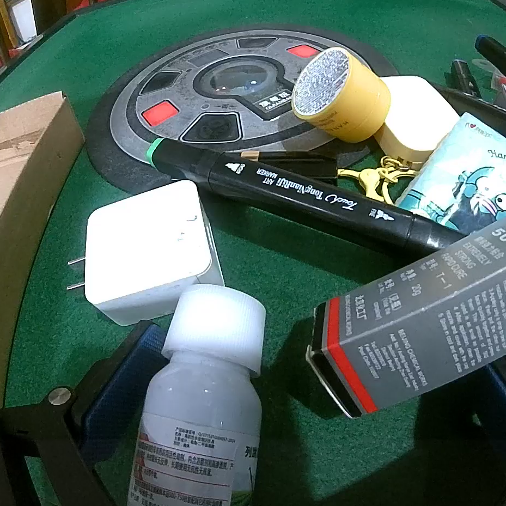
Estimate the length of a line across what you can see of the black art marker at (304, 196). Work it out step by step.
Actual size ~ 1.5 cm
Edge pixels: (296, 221), (310, 179)
Size in pixels = sqrt((310 - 296)**2 + (221 - 179)**2) = 44 px
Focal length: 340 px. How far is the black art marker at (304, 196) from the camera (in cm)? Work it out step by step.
Depth = focal length * actual size / size in pixels = 340 * 1.5 / 44 = 11.6 cm
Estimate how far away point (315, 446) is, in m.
0.084
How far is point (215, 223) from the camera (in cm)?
13.2
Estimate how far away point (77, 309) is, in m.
0.109
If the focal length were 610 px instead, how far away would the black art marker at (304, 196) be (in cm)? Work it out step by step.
Depth = focal length * actual size / size in pixels = 610 * 1.5 / 44 = 20.8 cm
